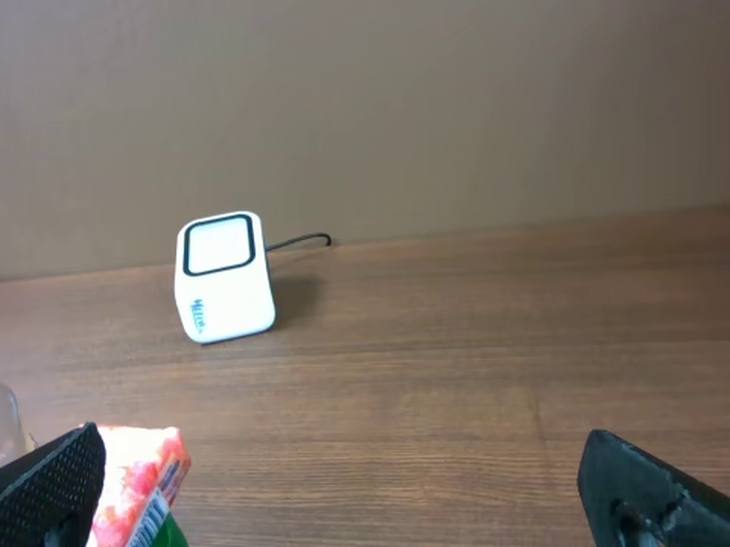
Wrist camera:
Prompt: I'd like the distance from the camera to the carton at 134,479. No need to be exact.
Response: 19 centimeters

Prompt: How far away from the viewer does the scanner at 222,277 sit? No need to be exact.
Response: 46 centimeters

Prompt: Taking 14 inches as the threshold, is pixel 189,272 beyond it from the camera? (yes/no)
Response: yes

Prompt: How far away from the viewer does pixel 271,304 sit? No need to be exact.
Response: 47 centimeters

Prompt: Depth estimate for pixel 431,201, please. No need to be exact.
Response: 60 centimeters

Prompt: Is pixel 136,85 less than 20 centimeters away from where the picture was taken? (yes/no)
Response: no

